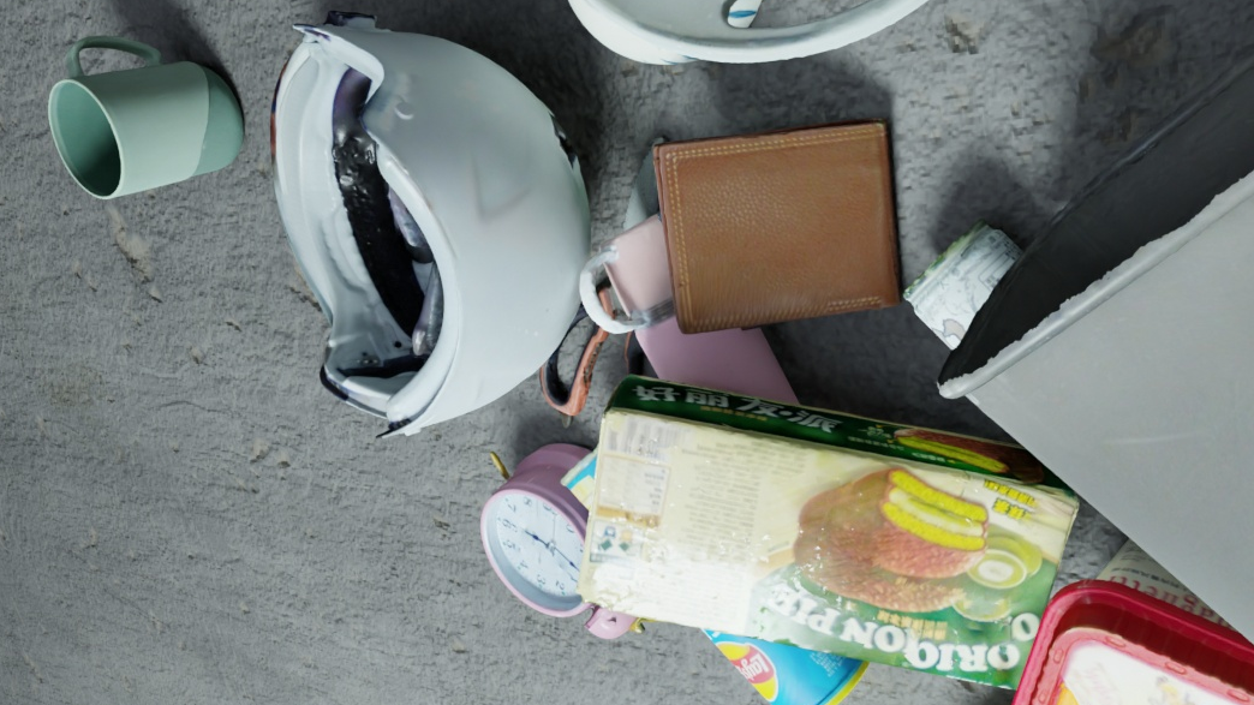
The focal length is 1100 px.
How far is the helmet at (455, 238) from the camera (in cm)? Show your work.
Endpoints: (417, 33), (417, 433)
True size ≈ 23.6 cm
Size in the image = 433 − 33 = 400 px
Depth = focal length × true size ÷ size in the image = 1100 × 23.6 ÷ 400 = 64.9 cm
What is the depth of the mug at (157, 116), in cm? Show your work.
Endpoints: (47, 116), (243, 116)
True size ≈ 14.3 cm
Size in the image = 243 − 47 = 196 px
Depth = focal length × true size ÷ size in the image = 1100 × 14.3 ÷ 196 = 80.3 cm
